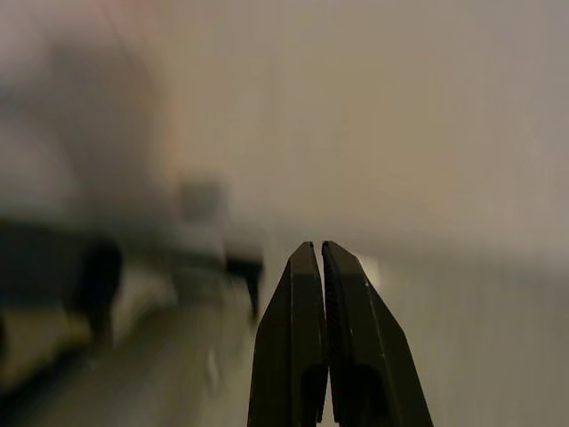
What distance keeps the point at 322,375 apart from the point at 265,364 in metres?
0.011

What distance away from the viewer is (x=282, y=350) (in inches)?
2.66

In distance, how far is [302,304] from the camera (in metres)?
0.076

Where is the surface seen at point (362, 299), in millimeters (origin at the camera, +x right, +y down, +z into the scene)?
(17, 20, 78)

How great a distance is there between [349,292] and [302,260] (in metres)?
0.016

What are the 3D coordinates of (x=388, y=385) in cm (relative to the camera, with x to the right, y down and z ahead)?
(1.8, 3.1, 6.3)

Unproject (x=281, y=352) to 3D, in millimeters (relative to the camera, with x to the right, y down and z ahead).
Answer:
(-1, 27, 67)

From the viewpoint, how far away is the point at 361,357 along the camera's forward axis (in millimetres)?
66

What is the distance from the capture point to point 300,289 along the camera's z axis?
80 mm

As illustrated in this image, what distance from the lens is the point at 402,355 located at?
0.068 m

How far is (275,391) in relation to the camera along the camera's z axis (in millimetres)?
62

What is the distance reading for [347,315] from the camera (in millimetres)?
73

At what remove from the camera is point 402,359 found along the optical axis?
67 mm

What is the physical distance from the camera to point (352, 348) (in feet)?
0.221
